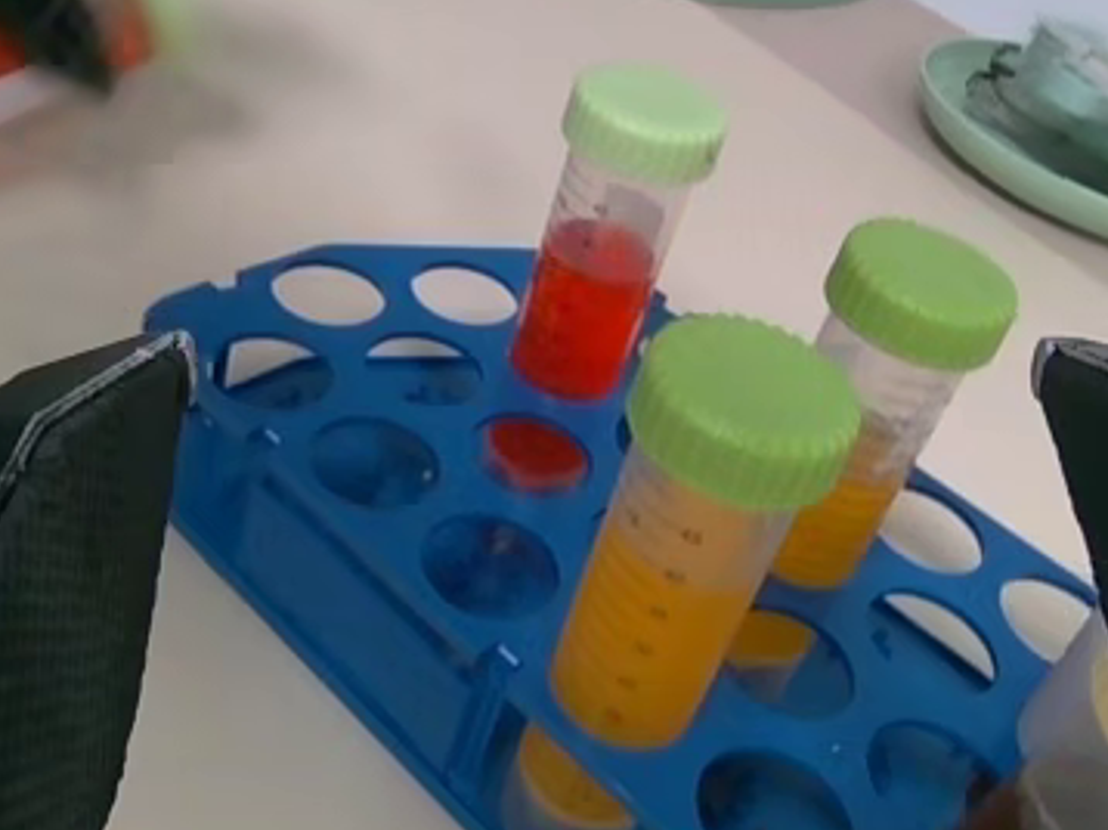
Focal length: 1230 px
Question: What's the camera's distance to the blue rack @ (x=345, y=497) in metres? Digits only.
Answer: 0.26

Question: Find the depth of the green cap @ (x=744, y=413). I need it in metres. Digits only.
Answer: 0.18

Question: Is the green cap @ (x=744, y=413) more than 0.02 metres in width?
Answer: Yep

